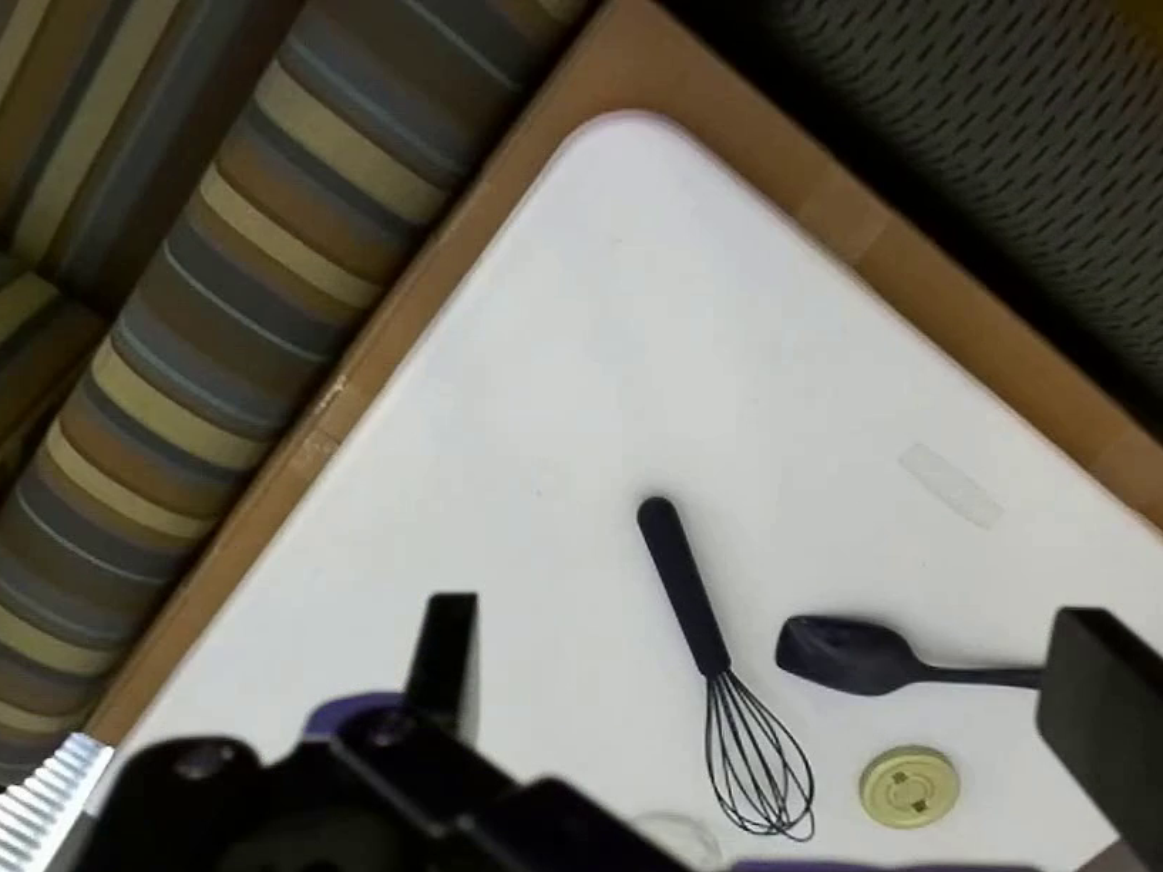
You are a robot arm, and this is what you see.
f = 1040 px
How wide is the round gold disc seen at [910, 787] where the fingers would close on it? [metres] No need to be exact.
About 0.07 m.
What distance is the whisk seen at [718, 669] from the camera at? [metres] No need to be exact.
About 0.66 m.
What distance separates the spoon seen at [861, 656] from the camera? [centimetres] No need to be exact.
About 66 cm.
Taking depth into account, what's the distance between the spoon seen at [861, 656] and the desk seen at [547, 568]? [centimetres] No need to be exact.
About 21 cm.
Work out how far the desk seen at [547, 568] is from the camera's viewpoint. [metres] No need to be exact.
About 0.66 m.
